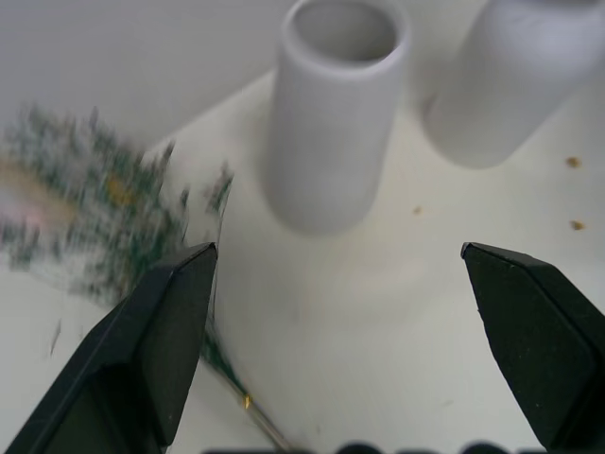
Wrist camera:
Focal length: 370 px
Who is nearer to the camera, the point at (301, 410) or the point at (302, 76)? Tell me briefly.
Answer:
The nearer one is the point at (302, 76).
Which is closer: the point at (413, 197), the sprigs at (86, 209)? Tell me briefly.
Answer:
That's the sprigs at (86, 209).
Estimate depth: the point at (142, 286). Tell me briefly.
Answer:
2.8 inches.
